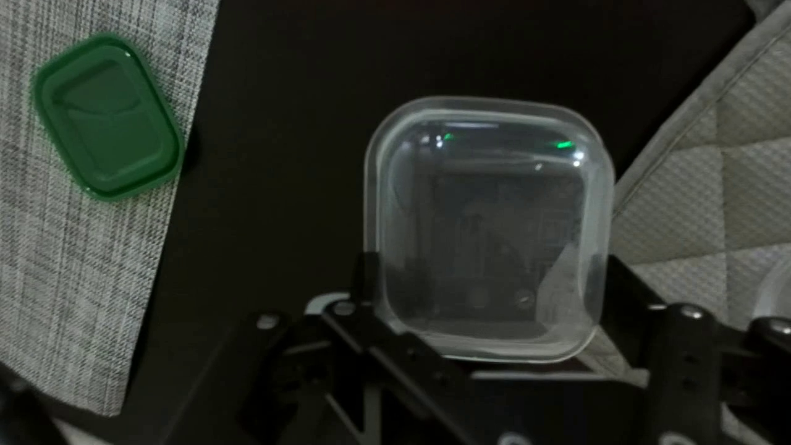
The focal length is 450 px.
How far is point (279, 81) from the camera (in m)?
0.26
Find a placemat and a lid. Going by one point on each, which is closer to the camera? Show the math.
Placemat: at (73, 272), depth: about 33.5 cm
Lid: at (107, 120), depth: about 28.4 cm
Depths: 28.4 < 33.5
Closer to the camera: lid
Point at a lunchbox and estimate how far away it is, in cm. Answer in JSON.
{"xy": [479, 247], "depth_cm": 17.9}
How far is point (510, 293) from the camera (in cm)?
18.1
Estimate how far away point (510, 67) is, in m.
0.23
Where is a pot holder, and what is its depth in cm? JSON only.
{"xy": [686, 191], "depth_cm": 22.2}
